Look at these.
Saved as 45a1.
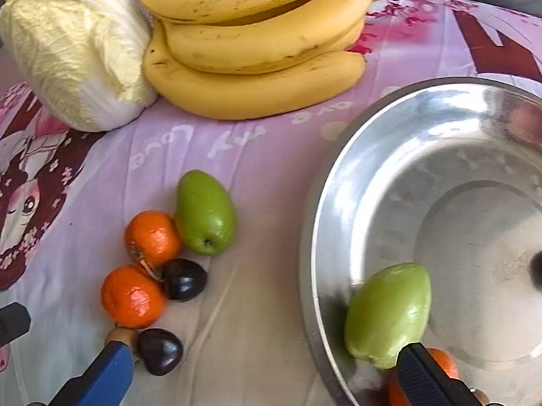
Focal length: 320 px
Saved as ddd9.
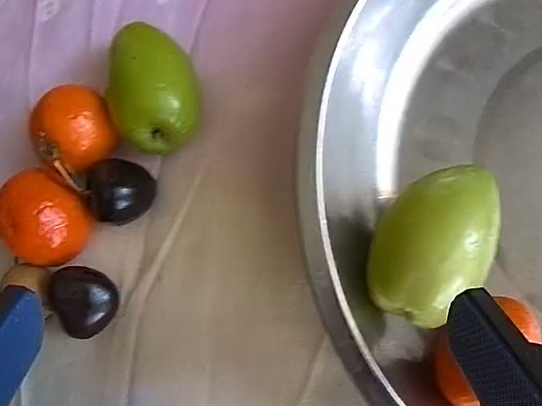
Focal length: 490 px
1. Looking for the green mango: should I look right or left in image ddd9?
Right
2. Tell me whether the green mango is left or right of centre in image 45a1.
Right
